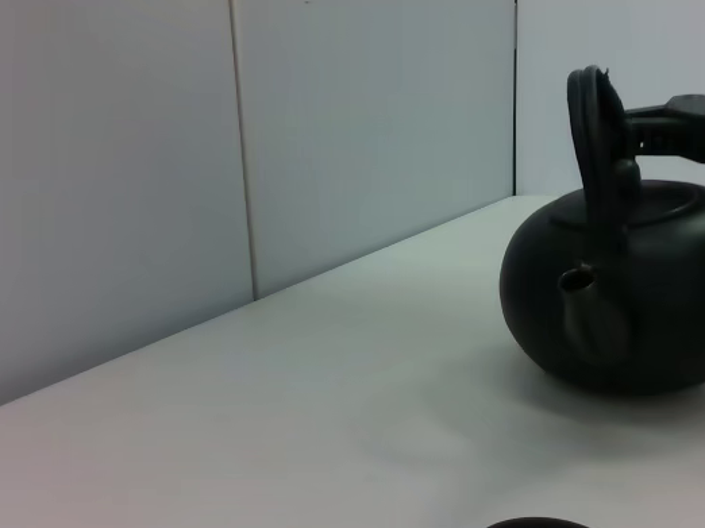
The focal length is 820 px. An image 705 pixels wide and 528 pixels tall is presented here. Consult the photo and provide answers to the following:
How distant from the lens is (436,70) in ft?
2.455

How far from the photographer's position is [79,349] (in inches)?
19.78

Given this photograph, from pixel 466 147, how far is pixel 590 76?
44.4 centimetres

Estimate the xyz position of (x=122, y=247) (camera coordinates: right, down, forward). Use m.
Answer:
(-0.143, -0.010, 0.514)

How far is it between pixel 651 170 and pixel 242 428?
0.569 meters

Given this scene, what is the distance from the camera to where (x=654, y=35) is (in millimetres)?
779

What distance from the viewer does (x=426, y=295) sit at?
23.35 inches

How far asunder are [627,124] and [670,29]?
1.451 feet

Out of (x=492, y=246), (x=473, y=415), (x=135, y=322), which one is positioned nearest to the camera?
(x=473, y=415)

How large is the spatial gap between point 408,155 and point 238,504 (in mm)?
447

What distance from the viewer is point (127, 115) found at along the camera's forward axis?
1.644 ft

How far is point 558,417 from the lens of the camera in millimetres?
401

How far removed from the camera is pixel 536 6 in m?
0.836

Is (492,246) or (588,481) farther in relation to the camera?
(492,246)

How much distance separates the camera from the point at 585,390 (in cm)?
42.7

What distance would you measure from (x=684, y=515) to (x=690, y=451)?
52mm

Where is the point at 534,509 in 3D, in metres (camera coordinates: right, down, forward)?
(0.072, 0.097, 0.328)

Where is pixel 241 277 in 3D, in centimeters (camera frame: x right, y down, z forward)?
(-8.1, 1.0, 59.7)

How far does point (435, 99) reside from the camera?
0.755m

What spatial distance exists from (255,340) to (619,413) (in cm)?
23.0

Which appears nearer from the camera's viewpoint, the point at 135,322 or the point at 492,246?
the point at 135,322

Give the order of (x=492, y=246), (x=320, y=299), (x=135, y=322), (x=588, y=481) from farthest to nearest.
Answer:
1. (x=492, y=246)
2. (x=320, y=299)
3. (x=135, y=322)
4. (x=588, y=481)

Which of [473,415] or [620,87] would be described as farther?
[620,87]
